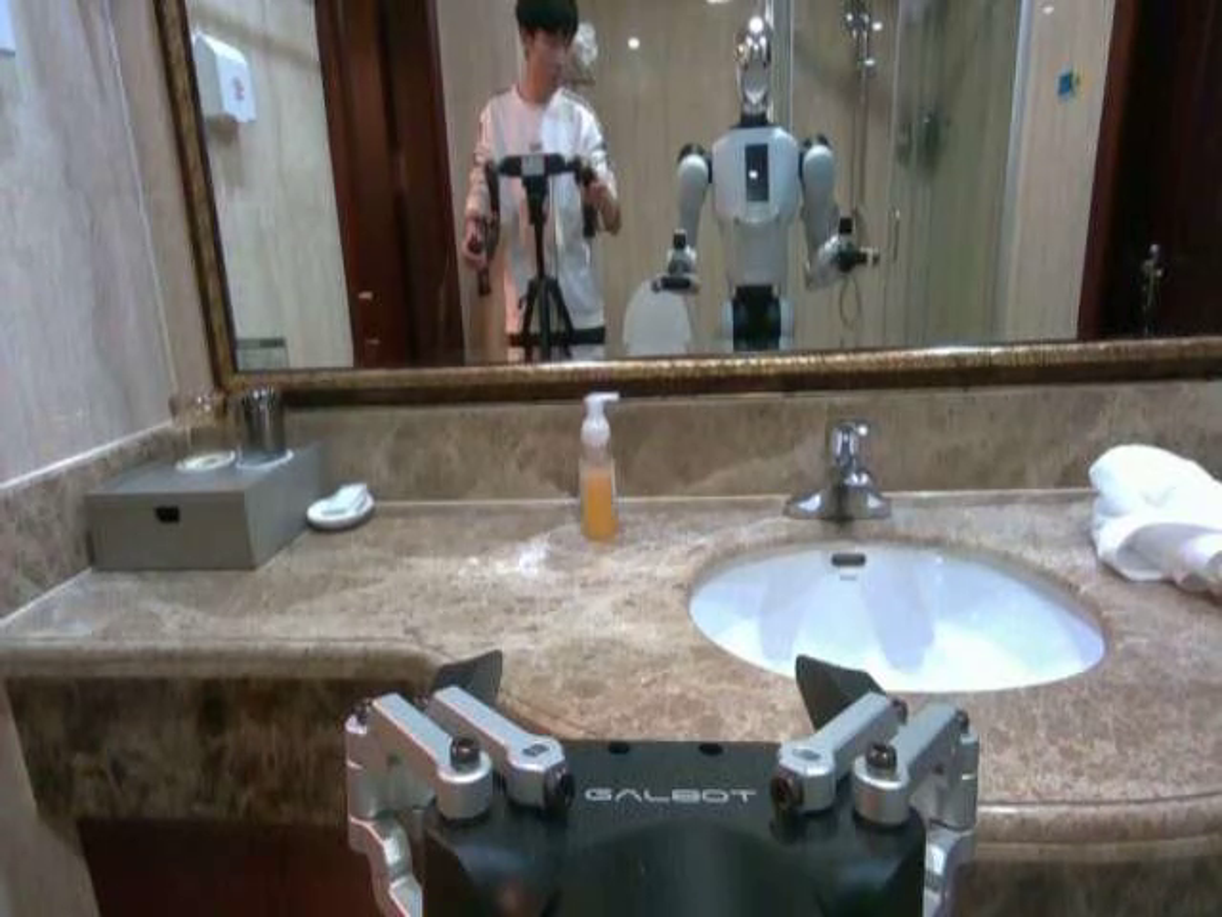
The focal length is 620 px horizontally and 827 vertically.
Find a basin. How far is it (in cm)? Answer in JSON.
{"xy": [898, 614], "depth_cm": 76.6}
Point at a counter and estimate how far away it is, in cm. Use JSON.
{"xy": [480, 614], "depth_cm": 74.8}
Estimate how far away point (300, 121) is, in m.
1.483
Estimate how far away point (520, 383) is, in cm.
97.4
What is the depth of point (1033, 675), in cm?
65.3
